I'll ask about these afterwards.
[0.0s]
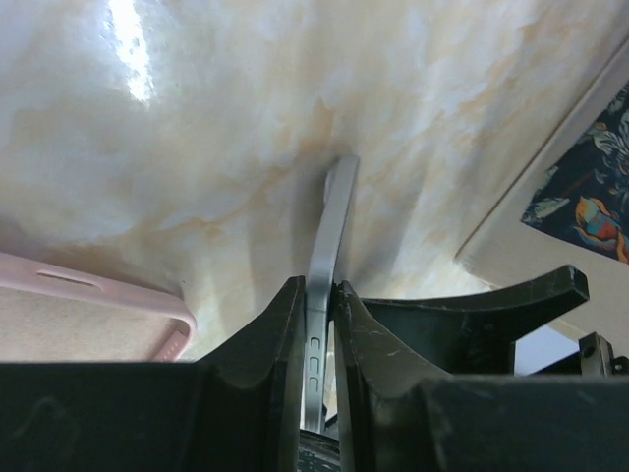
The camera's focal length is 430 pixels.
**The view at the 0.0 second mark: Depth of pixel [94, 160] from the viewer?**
The depth is 10.9cm.

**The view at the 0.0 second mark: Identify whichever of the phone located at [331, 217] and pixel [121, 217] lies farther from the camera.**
The phone located at [331, 217] is the more distant one.

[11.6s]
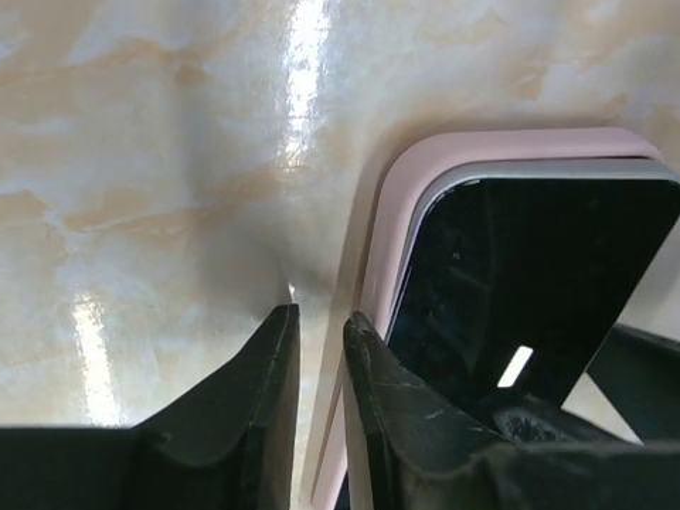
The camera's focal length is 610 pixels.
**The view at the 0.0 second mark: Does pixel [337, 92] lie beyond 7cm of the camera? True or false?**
true

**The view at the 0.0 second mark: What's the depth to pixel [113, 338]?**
Roughly 14.9cm.

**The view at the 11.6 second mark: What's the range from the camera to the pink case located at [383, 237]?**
It's roughly 13.7cm from the lens.

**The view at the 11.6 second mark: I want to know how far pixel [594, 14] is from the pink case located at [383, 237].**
Somewhere around 6.6cm.

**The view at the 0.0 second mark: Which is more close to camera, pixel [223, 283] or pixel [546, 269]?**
Looks like pixel [223, 283].

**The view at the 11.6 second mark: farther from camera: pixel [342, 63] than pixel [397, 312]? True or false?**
false

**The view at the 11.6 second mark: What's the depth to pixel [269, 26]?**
Pixel [269, 26] sits about 10.7cm away.

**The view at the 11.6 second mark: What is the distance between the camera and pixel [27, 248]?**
I'd estimate 11.5cm.

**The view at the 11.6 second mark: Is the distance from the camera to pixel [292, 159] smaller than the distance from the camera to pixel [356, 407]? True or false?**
false

